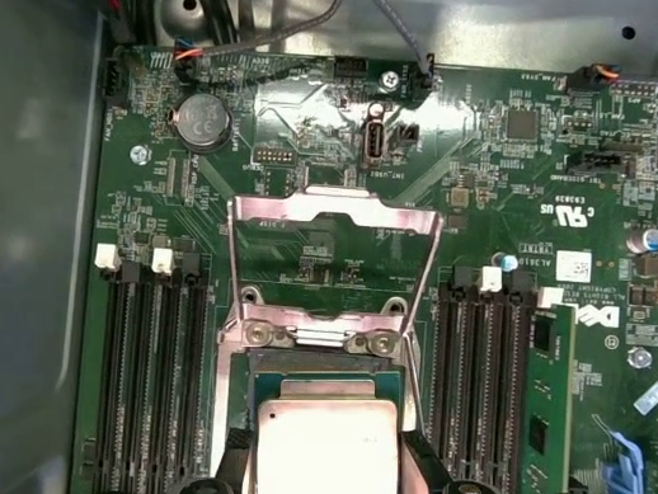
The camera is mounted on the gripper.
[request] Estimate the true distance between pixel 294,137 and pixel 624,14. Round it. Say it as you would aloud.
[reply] Fifteen centimetres.
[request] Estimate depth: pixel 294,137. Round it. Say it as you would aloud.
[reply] Nineteen centimetres.
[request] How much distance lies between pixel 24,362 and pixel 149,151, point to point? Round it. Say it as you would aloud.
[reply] Nine centimetres.
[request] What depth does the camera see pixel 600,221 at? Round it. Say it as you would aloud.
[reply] Twenty centimetres.
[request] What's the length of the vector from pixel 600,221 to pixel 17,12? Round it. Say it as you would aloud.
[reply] Twenty-one centimetres.
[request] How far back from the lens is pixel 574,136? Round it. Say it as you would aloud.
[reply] Twenty centimetres.
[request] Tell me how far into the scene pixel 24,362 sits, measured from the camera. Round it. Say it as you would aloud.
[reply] Fifteen centimetres.
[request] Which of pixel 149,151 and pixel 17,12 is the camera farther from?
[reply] Pixel 149,151.
